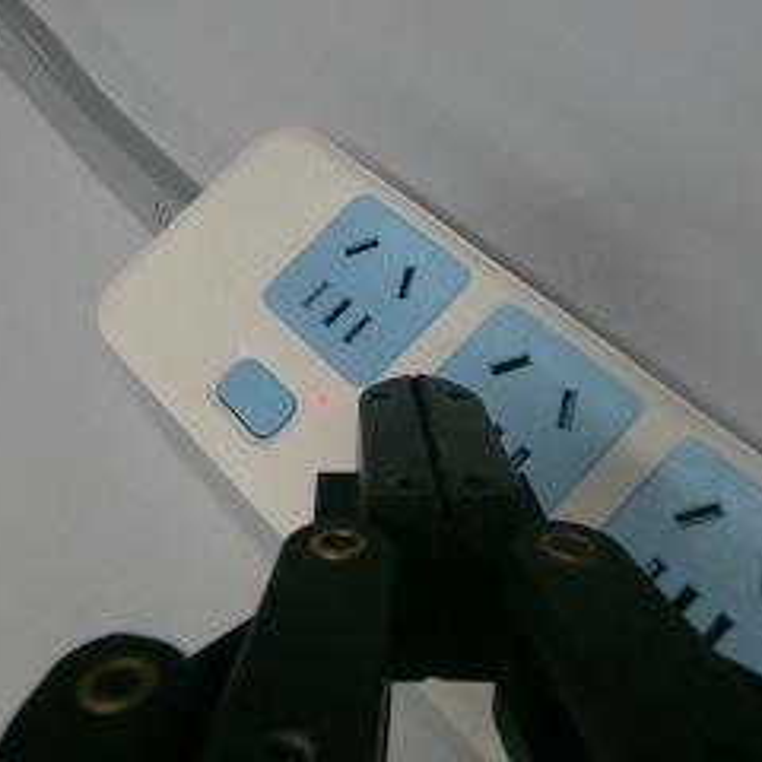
Query: From the tiny red light seen at (322,398), in which camera directions and by how much does the small blue switch seen at (255,395) lie? Left/right, up/down, forward/back please. Answer in mm. No need to be exact. Count right and up and forward as positive.
Result: (-14, +1, +4)
Query: Is the width of the small blue switch too great for fingers that open to 26 mm?
Result: No.
